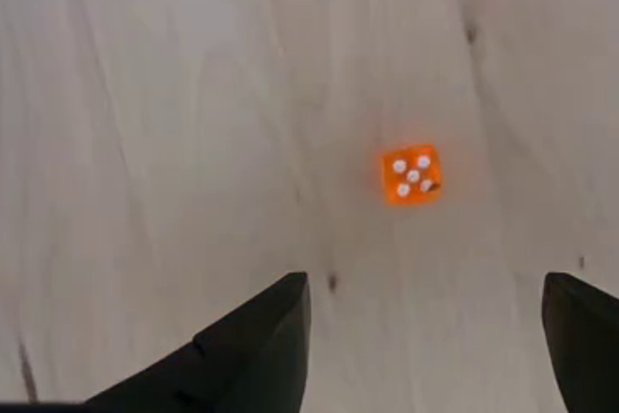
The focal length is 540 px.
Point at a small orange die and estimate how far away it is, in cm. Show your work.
Position in the image: (412, 163)
Endpoints: (407, 147), (416, 203)
Size in pixels = sqrt((416 - 407)^2 + (203 - 147)^2) = 57 px
Physical size: about 1.5 cm
Depth = focal length * physical size / size in pixels = 540 * 1.5 / 57 = 14.2 cm
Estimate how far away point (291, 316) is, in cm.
8.8
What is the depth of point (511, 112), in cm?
15.3
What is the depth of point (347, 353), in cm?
15.4
